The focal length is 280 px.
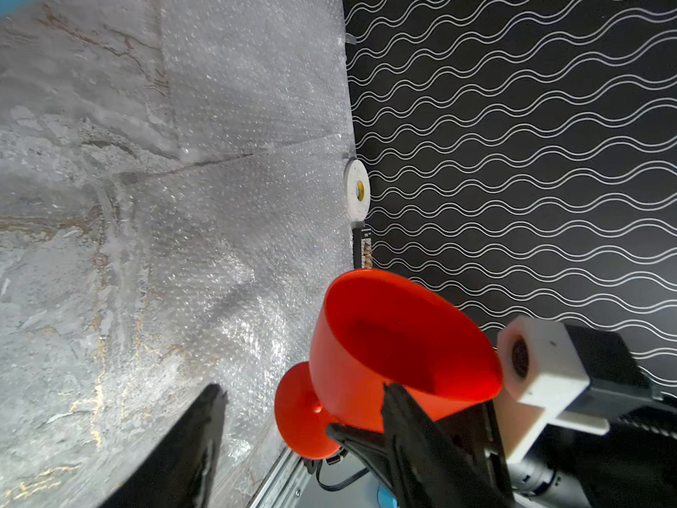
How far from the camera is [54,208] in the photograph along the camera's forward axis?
177 mm

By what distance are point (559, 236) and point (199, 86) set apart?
0.63 metres

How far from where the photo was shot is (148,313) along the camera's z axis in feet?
0.78

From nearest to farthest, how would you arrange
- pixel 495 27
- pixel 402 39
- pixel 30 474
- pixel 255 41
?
pixel 30 474 < pixel 255 41 < pixel 495 27 < pixel 402 39

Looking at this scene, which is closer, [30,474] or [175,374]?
[30,474]

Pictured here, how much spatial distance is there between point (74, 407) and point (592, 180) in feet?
2.40

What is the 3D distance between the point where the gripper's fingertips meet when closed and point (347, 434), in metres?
0.13

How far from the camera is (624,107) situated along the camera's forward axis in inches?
18.78

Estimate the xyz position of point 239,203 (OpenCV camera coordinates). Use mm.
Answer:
(-118, -56, 324)

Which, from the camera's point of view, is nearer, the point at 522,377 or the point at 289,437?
the point at 522,377

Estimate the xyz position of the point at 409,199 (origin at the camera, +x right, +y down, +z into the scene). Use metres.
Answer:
(0.158, -0.118, 0.663)

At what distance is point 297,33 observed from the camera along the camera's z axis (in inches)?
16.31

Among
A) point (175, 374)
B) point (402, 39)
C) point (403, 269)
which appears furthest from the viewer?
point (403, 269)

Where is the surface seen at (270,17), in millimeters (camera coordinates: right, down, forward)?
(-92, -296, 363)

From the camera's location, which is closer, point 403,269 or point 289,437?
point 289,437

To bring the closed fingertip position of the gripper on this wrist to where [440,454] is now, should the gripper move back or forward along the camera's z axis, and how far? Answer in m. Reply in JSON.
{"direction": "back", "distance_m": 0.028}

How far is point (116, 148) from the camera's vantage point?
208mm

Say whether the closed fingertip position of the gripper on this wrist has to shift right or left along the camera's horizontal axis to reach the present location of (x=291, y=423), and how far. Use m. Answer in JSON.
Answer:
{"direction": "left", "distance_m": 0.028}

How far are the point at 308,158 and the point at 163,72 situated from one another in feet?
0.77

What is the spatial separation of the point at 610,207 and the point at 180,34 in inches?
26.33

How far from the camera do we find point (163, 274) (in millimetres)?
247

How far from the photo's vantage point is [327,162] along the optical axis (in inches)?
19.60

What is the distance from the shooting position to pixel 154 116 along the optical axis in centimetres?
23.4

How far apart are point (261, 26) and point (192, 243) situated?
0.914 ft

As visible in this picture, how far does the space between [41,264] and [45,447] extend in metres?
0.12

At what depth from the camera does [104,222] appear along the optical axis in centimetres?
20.3

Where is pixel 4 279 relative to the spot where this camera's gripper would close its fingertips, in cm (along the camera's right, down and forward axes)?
(-19.9, -3.2, 6.1)
